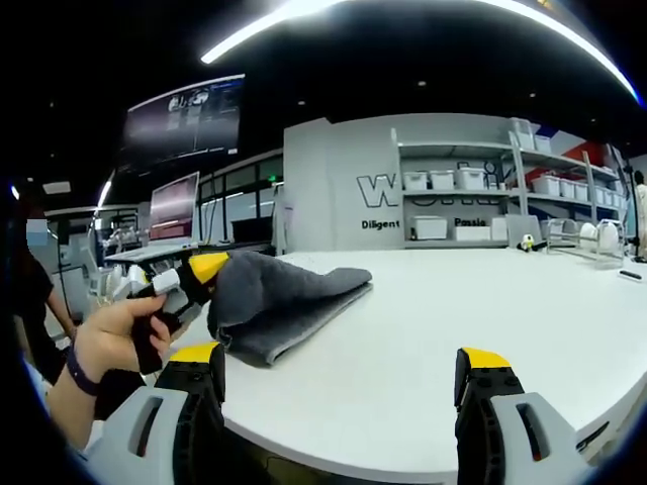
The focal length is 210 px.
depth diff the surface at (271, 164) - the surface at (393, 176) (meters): 0.98
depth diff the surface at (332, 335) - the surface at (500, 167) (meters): -1.92
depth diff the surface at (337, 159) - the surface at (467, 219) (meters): 0.48
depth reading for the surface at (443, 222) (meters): 2.27
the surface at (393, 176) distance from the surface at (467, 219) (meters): 1.20
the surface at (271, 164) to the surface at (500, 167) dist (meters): 3.96
